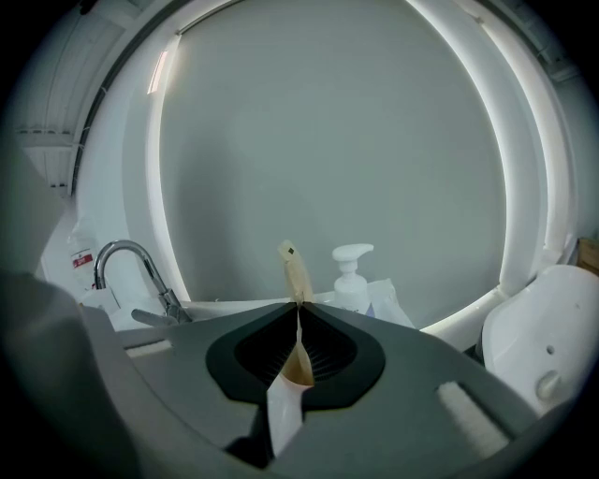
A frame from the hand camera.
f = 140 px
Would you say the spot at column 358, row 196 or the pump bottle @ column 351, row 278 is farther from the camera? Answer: That's the spot at column 358, row 196.
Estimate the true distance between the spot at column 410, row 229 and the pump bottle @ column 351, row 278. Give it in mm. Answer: Approximately 323 millimeters.
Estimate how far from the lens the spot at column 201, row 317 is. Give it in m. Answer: 0.286 meters or so.
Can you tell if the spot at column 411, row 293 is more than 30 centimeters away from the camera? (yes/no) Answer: Yes.
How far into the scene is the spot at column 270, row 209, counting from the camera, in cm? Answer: 39.3 centimeters from the camera.
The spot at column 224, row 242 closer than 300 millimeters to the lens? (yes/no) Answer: No.
